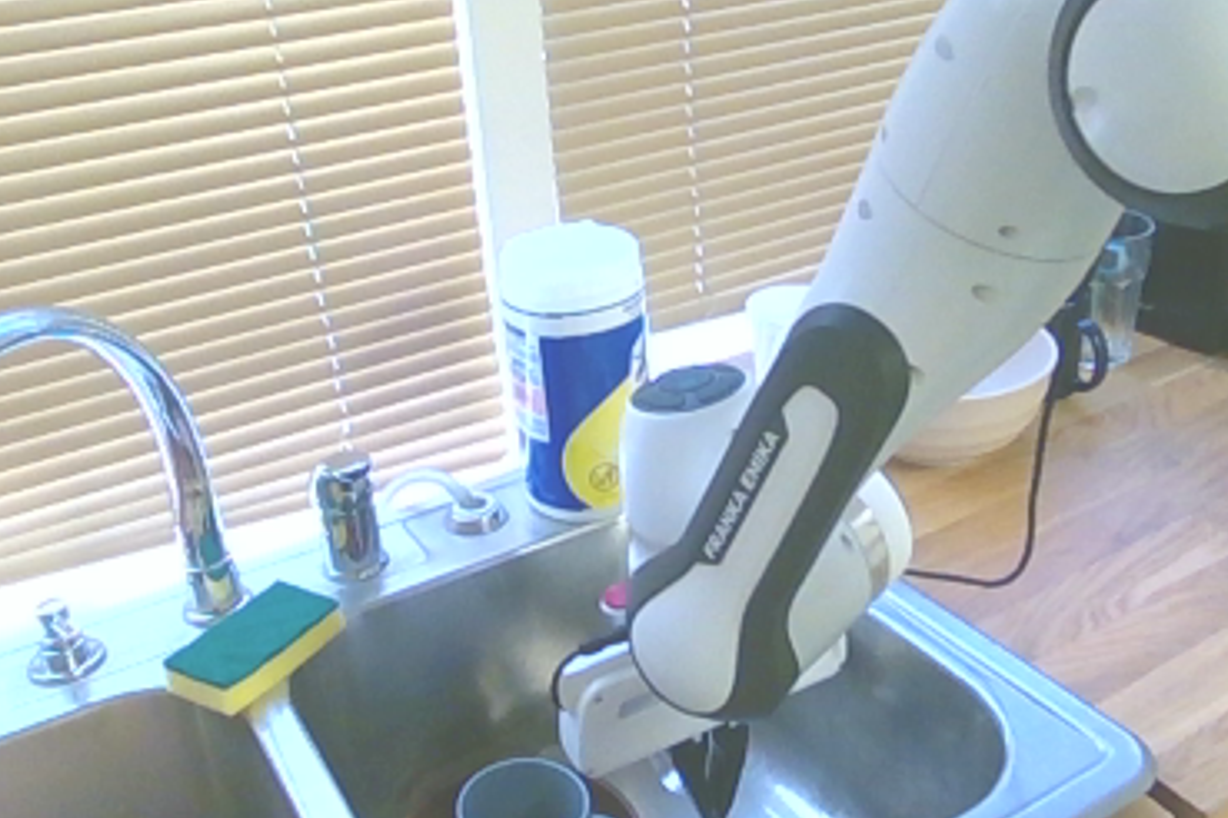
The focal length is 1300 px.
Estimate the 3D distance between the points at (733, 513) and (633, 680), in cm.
23.9
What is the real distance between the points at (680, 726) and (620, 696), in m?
0.058
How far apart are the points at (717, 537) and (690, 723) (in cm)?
27.1
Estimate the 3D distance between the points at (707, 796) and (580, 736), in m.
0.134
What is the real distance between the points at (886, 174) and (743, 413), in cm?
21.6
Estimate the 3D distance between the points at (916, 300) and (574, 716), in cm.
38.8
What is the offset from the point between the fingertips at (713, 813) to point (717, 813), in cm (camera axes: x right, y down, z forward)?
0.2, -0.6, -1.5
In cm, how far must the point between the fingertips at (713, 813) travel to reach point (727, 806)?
1.8
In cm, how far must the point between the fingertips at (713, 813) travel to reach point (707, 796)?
3.4
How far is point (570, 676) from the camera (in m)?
0.800
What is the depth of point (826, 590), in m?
0.671
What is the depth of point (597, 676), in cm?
79.9
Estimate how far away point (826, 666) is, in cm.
88.0
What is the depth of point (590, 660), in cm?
80.3
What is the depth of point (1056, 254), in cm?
54.1
